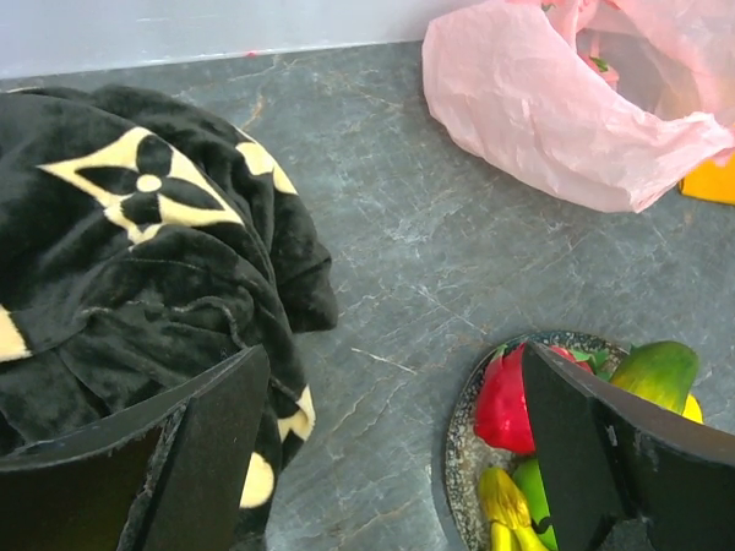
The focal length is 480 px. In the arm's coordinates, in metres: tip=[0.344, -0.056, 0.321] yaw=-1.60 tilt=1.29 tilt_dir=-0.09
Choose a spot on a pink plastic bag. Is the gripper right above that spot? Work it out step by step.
Pink plastic bag: pixel (523, 74)
Where the gripper would land: (328, 449)
Gap right in the picture ≈ 0.157 m
Gap up in the picture ≈ 0.327 m
Picture right, in the arm's axes = (cos(yaw), sin(yaw)) = (cos(-1.60), sin(-1.60)) = (-0.029, -1.000)
Picture up, in the arm's axes = (-sin(yaw), cos(yaw)) = (1.000, -0.029)
Move = gap right × picture right + gap up × picture up = 0.157 × (-0.029, -1.000) + 0.327 × (1.000, -0.029) = (0.322, -0.166) m
Goal = tip + move = (0.344, -0.056) + (0.322, -0.166) = (0.666, -0.222) m
Distance to move = √(0.322² + (-0.166)²) = 0.362 m
Lined up (within 0.02 m)? 0.362 ≥ 0.02, so no
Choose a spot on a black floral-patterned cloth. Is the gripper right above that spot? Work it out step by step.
Black floral-patterned cloth: pixel (162, 250)
Where the gripper would land: (328, 449)
Gap right in the picture ≈ -0.142 m
Gap up in the picture ≈ 0.139 m
Picture right, in the arm's axes = (cos(yaw), sin(yaw)) = (cos(-1.60), sin(-1.60)) = (-0.029, -1.000)
Picture up, in the arm's axes = (-sin(yaw), cos(yaw)) = (1.000, -0.029)
Move = gap right × picture right + gap up × picture up = -0.142 × (-0.029, -1.000) + 0.139 × (1.000, -0.029) = (0.143, 0.138) m
Goal = tip + move = (0.344, -0.056) + (0.143, 0.138) = (0.487, 0.082) m
Distance to move = √(0.143² + 0.138²) = 0.199 m
Lined up (within 0.02 m)? 0.199 ≥ 0.02, so no
